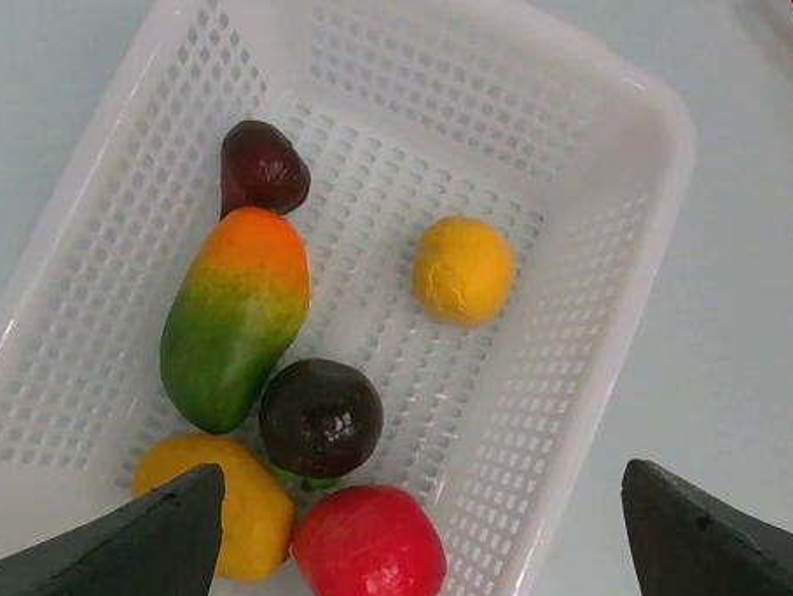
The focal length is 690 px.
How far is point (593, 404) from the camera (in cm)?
31.5
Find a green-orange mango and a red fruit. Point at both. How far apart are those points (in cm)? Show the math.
Green-orange mango: at (233, 315), depth: about 34.4 cm
Red fruit: at (369, 561), depth: about 32.4 cm
Offset across the image: about 13.8 cm
Depth offset = 34.4 - 32.4 = 2.0 cm
Straight-line distance = sqrt(offset across the image^2 + depth offset^2) = sqrt(13.8^2 + 2.0^2) = 13.9 cm
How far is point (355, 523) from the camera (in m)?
0.33
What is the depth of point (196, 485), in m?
0.13
